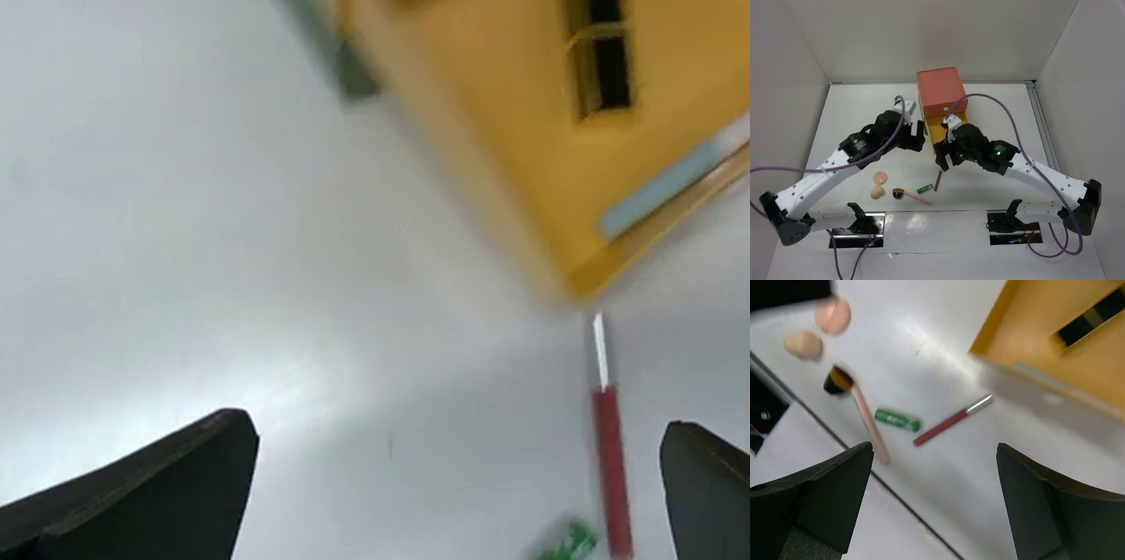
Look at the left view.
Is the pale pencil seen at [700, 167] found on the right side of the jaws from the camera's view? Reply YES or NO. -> YES
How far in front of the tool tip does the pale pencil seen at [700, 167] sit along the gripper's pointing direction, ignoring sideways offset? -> 0.201 m or so.
